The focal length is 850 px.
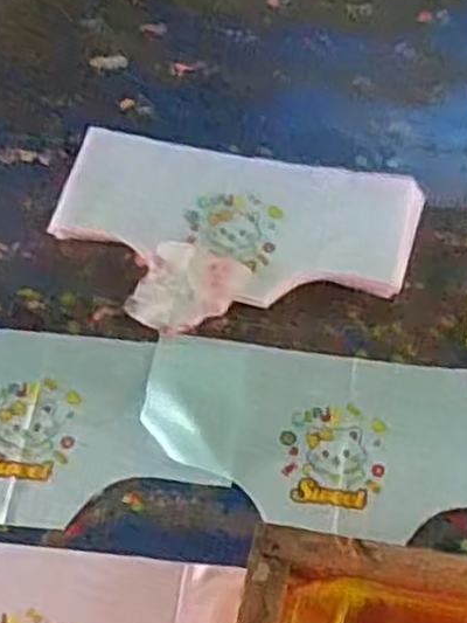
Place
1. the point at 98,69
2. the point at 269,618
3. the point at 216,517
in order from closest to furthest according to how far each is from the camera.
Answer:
the point at 269,618 → the point at 216,517 → the point at 98,69

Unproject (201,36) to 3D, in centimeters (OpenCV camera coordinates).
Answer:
(-3.0, -26.8, 86.7)

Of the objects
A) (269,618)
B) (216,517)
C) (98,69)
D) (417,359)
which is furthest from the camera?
(98,69)

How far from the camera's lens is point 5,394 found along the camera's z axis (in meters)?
0.65

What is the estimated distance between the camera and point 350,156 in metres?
0.77

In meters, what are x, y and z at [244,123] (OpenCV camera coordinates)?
(0.011, -0.172, 0.805)

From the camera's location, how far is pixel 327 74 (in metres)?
0.83

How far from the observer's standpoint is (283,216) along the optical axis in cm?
71.0

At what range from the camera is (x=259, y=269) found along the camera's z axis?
679 mm

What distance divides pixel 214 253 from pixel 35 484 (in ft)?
0.73

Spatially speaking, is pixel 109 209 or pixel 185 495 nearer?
pixel 185 495

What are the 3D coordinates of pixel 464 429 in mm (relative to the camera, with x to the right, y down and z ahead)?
(171, 87, 615)

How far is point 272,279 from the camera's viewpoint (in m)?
0.67

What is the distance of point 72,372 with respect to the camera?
66.0 cm

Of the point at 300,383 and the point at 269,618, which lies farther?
the point at 300,383

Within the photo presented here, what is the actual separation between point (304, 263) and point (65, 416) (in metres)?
0.22

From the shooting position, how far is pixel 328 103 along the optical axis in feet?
2.65

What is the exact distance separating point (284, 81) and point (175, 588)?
49.2cm

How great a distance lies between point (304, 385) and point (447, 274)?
16.0cm

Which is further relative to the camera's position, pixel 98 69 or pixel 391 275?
pixel 98 69

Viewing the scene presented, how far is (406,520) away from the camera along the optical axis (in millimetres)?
586

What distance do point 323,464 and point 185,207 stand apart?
9.64 inches

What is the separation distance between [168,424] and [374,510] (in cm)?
16.2
